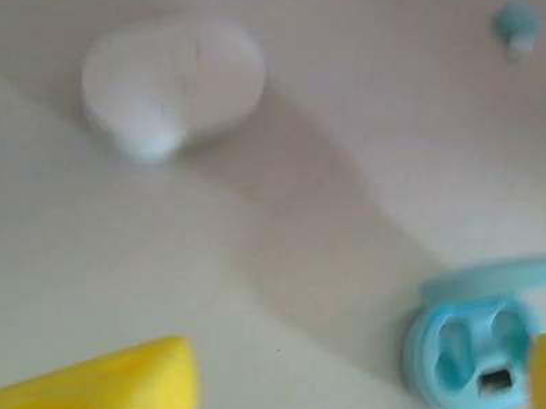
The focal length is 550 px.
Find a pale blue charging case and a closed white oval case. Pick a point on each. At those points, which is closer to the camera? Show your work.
Pale blue charging case: at (484, 348), depth ~ 19.6 cm
Closed white oval case: at (172, 85), depth ~ 17.1 cm
Comparison: 17.1 < 19.6
Answer: closed white oval case
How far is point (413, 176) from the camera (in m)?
0.229
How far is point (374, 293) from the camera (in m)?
0.206
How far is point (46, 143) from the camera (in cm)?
17.6
